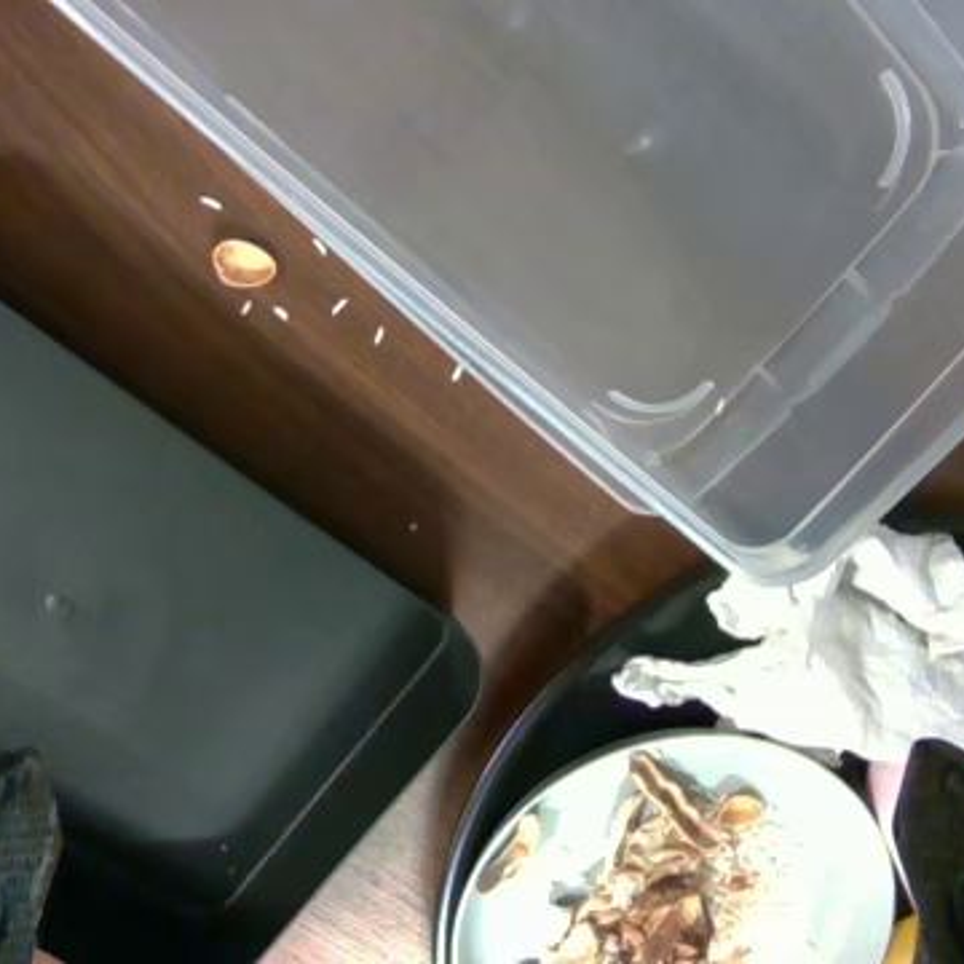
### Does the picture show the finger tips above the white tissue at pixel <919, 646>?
No

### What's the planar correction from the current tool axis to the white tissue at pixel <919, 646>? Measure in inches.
Right by 6.3 in, down by 4.8 in

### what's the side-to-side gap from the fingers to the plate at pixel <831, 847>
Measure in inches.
Right by 5.7 in

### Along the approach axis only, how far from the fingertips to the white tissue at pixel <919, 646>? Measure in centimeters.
18.9 cm

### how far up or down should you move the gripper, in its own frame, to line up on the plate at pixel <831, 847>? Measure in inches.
Down by 8.8 in

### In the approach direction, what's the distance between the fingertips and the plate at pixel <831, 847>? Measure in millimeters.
187 mm

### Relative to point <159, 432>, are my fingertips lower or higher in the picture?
Lower

